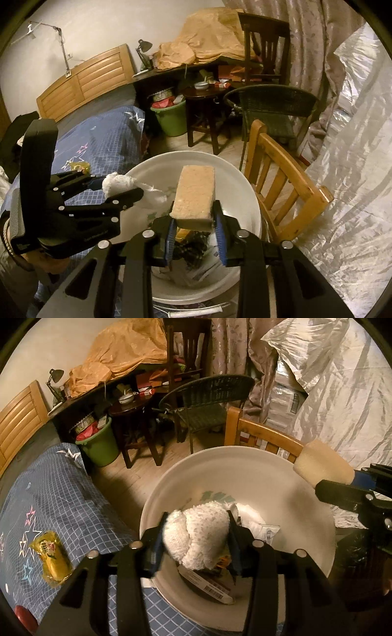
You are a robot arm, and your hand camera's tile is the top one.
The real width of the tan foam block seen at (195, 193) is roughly 3.0 cm.
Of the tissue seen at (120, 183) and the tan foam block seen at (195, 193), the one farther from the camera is the tissue.
